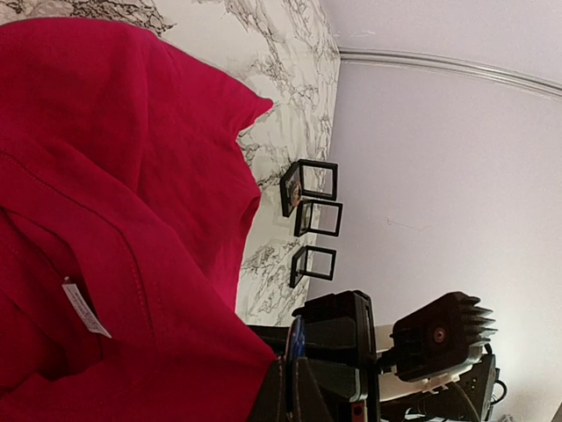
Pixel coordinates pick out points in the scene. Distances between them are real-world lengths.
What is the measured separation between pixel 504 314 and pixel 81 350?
2.926 ft

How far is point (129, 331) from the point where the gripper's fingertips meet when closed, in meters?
0.080

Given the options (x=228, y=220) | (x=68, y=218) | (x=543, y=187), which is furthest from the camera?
(x=543, y=187)

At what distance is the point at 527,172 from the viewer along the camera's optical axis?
0.607 meters

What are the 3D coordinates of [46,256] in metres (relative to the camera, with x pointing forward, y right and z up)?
(0.106, -0.112, -0.018)

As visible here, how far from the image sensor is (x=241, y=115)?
270 mm

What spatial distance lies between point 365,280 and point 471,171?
15.83 inches

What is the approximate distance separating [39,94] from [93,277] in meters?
0.091

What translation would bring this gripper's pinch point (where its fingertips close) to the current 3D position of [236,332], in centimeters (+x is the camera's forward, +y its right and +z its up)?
(3.1, -2.3, 0.2)

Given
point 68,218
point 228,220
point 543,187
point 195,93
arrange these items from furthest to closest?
point 543,187
point 228,220
point 195,93
point 68,218

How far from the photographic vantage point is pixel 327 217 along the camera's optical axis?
77.4 cm

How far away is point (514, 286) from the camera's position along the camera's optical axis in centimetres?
62.3

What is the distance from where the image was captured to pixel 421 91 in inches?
27.45

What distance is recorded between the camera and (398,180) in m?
0.726

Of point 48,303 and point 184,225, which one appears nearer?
point 48,303

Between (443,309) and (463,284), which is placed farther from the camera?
(463,284)

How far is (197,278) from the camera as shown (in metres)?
0.126

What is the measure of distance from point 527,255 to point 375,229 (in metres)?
0.443

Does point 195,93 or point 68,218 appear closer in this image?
point 68,218

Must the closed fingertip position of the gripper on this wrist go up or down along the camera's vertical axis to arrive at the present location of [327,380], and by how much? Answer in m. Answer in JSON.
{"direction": "down", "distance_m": 0.032}

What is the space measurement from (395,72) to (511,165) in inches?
15.98

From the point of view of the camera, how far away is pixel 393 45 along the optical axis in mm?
652

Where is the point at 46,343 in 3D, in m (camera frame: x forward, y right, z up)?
(0.106, -0.121, -0.063)

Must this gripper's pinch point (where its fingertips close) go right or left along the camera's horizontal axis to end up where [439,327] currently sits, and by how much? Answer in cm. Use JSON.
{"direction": "right", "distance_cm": 7.2}

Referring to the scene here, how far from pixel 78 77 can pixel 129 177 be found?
6.3 cm

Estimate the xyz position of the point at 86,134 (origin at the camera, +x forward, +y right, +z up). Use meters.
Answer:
(0.127, -0.105, 0.044)

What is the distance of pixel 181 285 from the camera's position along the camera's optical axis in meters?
0.122
